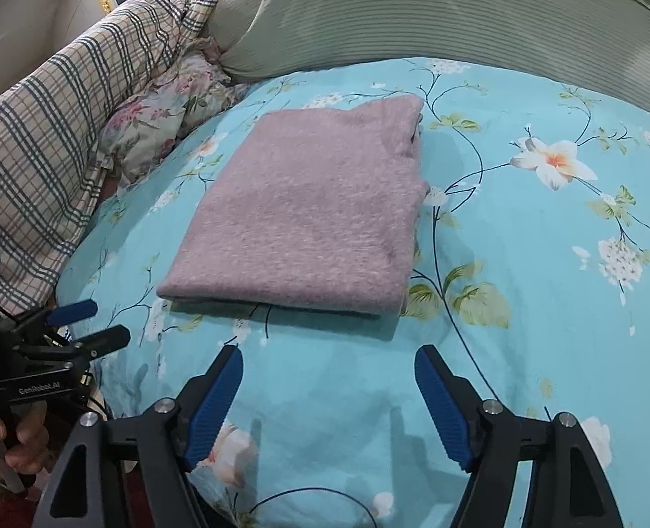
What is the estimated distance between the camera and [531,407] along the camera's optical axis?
116 mm

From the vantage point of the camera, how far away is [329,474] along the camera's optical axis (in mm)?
134

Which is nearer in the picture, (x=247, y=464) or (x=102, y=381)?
(x=247, y=464)

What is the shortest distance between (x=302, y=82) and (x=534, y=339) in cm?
60.8

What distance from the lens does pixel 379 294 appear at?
6.66 inches

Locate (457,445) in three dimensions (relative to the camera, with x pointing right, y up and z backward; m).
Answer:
(0.038, -0.052, -0.064)

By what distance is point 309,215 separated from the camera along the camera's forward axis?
22.6cm

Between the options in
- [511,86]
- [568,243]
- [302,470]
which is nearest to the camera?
[302,470]

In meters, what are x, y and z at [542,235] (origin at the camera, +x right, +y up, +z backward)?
(0.180, 0.025, -0.188)

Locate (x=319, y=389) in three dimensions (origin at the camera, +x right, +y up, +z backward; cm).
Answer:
(-0.4, -7.9, -16.9)

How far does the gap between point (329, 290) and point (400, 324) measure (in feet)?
0.179

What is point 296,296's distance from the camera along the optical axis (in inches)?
7.44

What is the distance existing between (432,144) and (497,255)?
0.612 ft

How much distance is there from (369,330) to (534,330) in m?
0.113

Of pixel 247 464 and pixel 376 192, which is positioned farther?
pixel 376 192

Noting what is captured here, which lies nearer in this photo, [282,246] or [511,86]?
[282,246]

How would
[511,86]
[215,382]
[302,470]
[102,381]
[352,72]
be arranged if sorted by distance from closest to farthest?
[215,382], [302,470], [102,381], [511,86], [352,72]

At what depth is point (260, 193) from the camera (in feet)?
0.827

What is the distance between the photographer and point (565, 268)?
0.524 feet

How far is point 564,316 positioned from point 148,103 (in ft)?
2.664

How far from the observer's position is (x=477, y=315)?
169 millimetres

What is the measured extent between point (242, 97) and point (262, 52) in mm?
132

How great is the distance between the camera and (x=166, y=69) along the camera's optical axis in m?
0.537
